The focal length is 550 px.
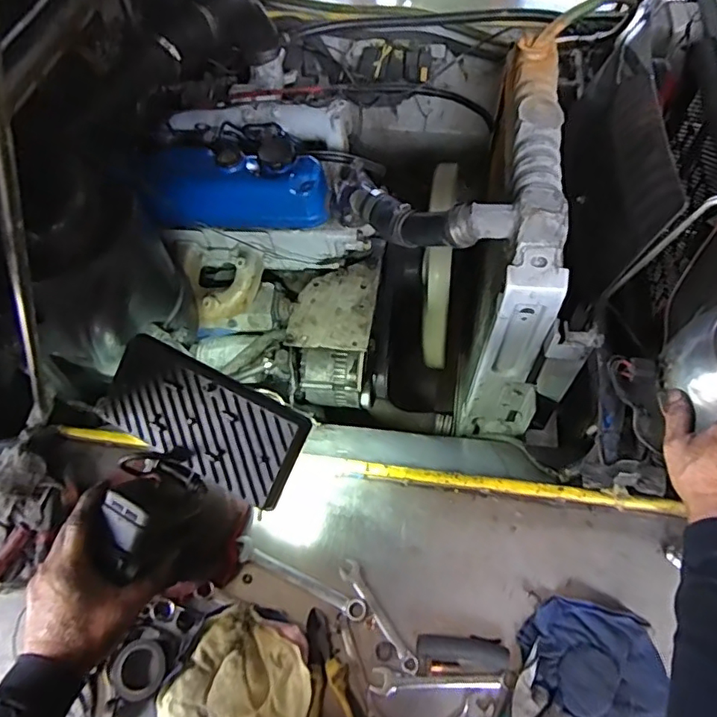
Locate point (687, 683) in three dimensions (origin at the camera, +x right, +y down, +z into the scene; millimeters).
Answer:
(234, 230, 391)

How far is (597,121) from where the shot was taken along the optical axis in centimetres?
94.1

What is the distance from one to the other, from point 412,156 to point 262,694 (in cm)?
113.9

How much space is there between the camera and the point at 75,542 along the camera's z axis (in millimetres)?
505

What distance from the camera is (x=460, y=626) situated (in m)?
0.576

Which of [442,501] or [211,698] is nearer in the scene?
[211,698]

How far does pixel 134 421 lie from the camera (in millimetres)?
582

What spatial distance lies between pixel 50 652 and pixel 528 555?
1.562 ft

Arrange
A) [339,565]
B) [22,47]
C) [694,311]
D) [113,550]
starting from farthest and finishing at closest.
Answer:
1. [22,47]
2. [694,311]
3. [339,565]
4. [113,550]

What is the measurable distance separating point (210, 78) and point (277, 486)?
3.196 feet

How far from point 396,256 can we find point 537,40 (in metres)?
0.423

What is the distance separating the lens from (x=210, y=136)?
1062 millimetres

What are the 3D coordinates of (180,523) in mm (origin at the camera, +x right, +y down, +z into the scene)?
(-177, 165, 553)

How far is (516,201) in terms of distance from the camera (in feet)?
2.360

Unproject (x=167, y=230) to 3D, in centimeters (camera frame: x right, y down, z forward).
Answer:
(-34.0, -22.7, 98.5)

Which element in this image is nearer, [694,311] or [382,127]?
[694,311]

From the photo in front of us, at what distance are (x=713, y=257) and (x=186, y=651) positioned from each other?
0.772m

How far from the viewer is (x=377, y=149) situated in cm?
131.3

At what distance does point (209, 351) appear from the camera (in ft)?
3.722

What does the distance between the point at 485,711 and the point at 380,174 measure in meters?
0.861

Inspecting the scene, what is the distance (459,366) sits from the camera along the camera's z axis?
1.305 m

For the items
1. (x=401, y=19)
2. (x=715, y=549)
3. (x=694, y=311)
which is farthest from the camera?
(x=401, y=19)

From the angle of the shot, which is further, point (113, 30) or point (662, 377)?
point (113, 30)
